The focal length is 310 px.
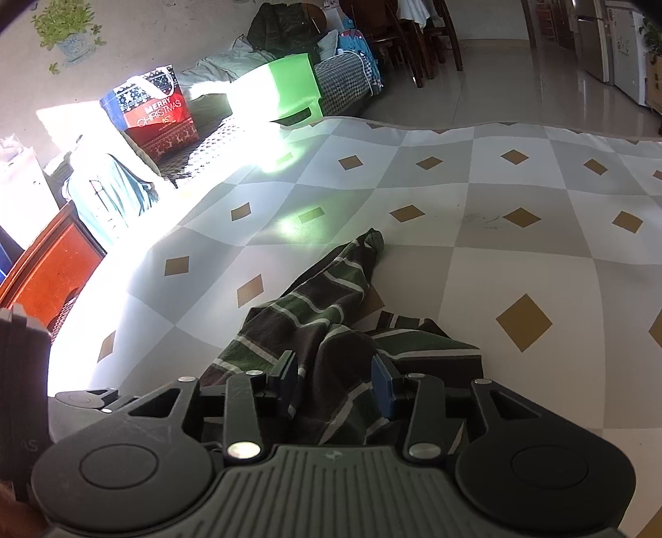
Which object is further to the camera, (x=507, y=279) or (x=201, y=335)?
(x=201, y=335)

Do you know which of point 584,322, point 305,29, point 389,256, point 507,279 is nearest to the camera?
point 584,322

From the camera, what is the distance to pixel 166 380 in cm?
34.3

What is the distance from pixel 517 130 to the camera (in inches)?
20.13

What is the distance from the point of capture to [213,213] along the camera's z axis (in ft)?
1.987

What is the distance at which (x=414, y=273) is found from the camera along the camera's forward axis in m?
0.330

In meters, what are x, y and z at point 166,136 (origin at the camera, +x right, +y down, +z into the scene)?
(-0.494, -0.448, 0.738)

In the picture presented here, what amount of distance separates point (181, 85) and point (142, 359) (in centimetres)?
131.5

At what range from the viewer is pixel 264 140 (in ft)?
2.664

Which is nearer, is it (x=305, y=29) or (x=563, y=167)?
(x=563, y=167)

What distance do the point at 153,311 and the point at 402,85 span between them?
86.83 inches

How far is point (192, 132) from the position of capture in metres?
0.827

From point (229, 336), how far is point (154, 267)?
0.231 metres

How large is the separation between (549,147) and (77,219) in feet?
3.864

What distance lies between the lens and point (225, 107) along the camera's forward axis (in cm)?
114.7

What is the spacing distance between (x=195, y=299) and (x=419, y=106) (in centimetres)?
164.4

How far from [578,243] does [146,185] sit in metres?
0.823

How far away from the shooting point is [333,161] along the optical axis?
24.90 inches

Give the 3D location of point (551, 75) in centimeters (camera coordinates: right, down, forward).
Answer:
(179.2, -174.6, 158.0)

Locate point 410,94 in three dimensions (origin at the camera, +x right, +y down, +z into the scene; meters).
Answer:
(0.498, -1.244, 1.666)

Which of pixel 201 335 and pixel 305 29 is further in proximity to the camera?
pixel 305 29

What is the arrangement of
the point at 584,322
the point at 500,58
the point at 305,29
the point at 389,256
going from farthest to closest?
the point at 500,58
the point at 305,29
the point at 389,256
the point at 584,322

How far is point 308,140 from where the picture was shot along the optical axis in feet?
2.327
